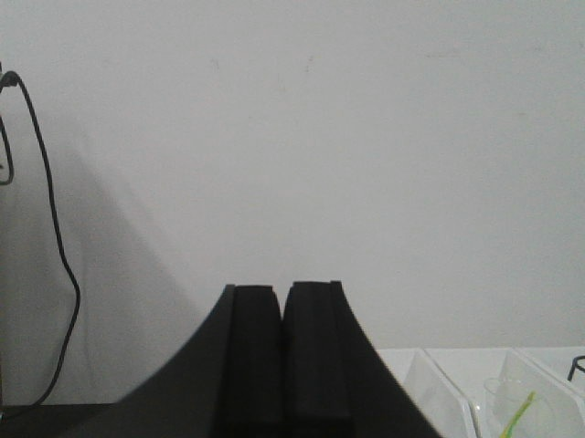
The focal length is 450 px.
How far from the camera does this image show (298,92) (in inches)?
32.40

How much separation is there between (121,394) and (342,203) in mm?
544

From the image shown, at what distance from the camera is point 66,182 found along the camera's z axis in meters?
0.806

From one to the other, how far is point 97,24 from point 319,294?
2.762 ft

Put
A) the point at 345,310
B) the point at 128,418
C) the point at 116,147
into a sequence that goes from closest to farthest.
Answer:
the point at 128,418 < the point at 345,310 < the point at 116,147

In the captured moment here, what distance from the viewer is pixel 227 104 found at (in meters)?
0.818

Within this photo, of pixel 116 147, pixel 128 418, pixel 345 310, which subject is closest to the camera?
pixel 128 418

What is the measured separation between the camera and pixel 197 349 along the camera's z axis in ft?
0.281

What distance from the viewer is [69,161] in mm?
806

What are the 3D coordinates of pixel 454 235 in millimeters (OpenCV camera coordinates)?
(325, 67, 850)

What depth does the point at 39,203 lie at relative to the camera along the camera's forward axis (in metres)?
0.802

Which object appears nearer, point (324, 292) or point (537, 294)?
point (324, 292)

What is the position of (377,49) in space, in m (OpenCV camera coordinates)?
(0.175, -0.276, 0.826)

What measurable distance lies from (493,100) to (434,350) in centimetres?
46.9

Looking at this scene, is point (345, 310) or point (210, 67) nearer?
point (345, 310)

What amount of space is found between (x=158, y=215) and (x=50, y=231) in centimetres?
18.9

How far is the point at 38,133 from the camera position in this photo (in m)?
0.794

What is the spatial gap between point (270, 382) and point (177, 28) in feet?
2.702

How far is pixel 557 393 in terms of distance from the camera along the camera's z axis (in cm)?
64.2

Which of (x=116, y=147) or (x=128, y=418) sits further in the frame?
(x=116, y=147)

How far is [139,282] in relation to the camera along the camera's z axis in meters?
0.822

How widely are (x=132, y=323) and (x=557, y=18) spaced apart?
963mm

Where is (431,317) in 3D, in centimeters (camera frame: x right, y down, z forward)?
(28.3, 22.2, 85.6)
